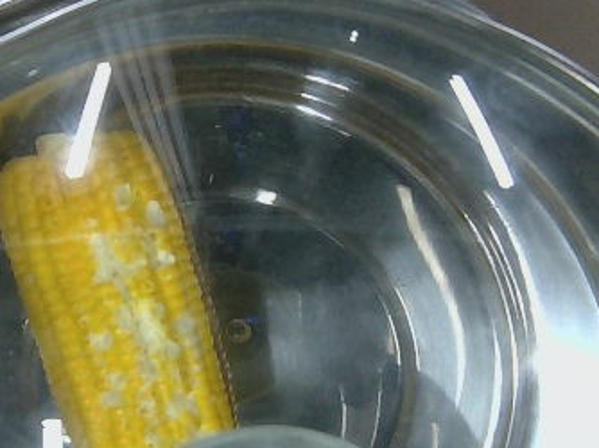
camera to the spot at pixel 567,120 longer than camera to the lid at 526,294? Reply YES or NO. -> NO
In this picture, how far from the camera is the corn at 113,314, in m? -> 0.225 meters
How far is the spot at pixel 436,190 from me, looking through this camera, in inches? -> 10.0 inches
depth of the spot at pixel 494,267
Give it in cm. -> 26.1 centimeters
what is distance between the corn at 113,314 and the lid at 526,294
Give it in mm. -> 122 millimeters
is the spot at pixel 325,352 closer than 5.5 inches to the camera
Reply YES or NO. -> NO
